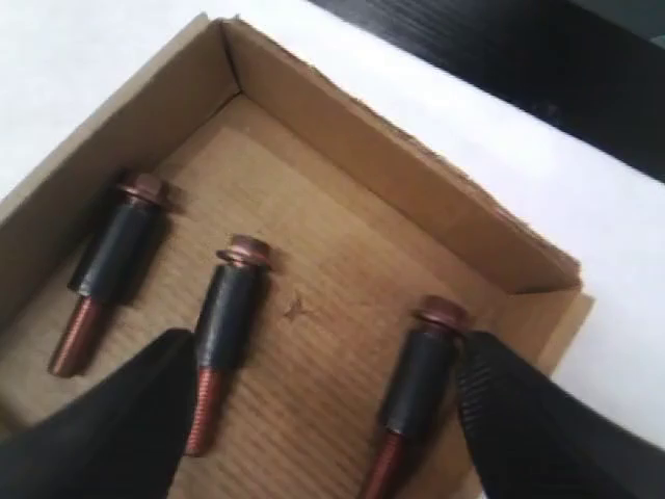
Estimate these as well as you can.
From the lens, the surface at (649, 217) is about 8.4 inches away.
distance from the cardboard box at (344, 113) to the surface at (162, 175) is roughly 3.0 inches
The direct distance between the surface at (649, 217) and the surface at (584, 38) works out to 3.4 inches.
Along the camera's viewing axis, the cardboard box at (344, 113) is 6.9 inches out.
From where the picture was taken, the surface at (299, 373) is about 7.2 inches away.
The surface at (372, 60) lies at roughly 8.7 inches from the camera.
